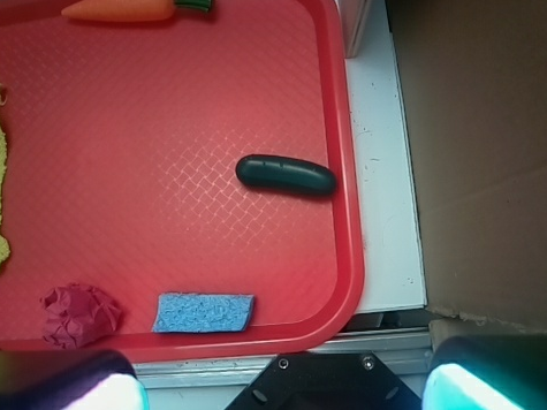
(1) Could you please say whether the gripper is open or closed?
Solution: The gripper is open.
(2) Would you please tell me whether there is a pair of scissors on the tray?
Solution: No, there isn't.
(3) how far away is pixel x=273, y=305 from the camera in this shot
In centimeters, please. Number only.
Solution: 28.2
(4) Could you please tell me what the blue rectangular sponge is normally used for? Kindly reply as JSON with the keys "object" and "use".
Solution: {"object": "blue sponge", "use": "cleaning and wiping surfaces or dishes"}
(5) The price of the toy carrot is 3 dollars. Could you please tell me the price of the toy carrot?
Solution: 3 dollars
